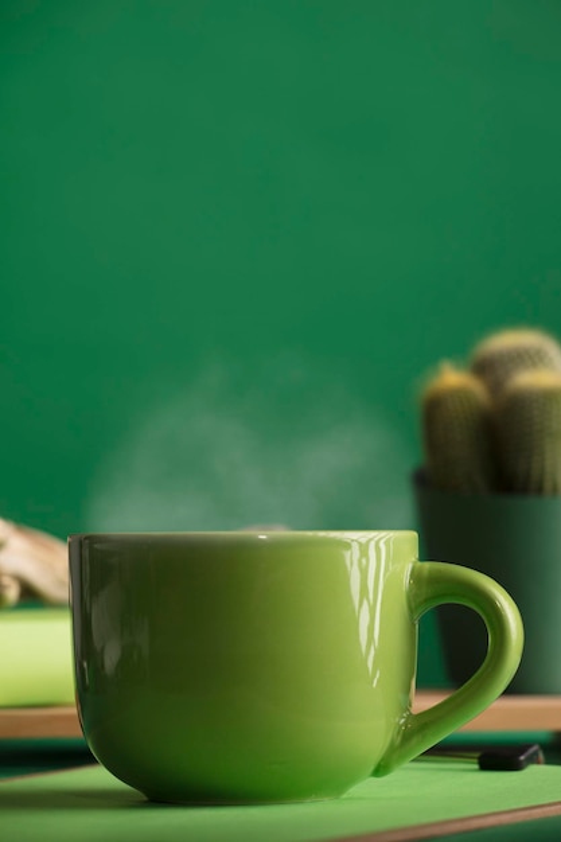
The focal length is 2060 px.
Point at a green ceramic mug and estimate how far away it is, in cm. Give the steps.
Position in the image: (267, 661)
Endpoints: (77, 665), (521, 648)
Span in the image = sqrt((521 - 77)^2 + (665 - 648)^2) = 444 px
Actual span ≈ 12.9 cm
Distance from the camera = focal length * actual span / span in the image = 2060 * 12.9 / 444 = 59.9 cm
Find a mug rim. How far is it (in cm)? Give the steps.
Position in the image: (248, 534)
Endpoints: (67, 537), (417, 534)
Span in the image = sqrt((417 - 67)^2 + (537 - 534)^2) = 350 px
Actual span ≈ 10.1 cm
Distance from the camera = focal length * actual span / span in the image = 2060 * 10.1 / 350 = 59.4 cm
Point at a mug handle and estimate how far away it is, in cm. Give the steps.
Position in the image: (483, 679)
Endpoints: (386, 774), (483, 575)
Span in the image = sqrt((483 - 386)^2 + (774 - 575)^2) = 221 px
Actual span ≈ 6.6 cm
Distance from the camera = focal length * actual span / span in the image = 2060 * 6.6 / 221 = 61.5 cm
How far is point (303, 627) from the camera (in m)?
0.595
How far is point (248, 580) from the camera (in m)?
0.592
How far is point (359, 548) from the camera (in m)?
0.605
